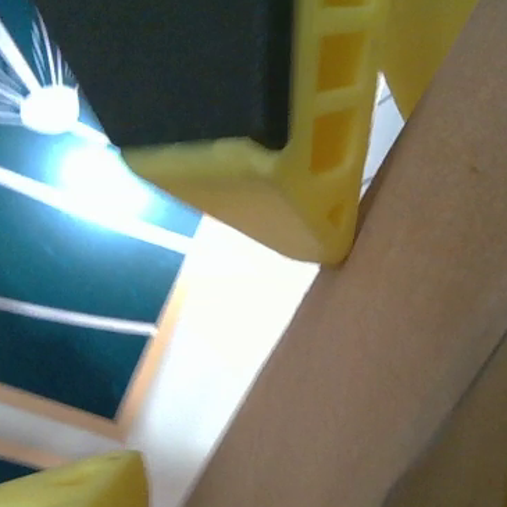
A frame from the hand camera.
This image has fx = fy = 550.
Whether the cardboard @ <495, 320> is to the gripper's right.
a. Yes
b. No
a. Yes
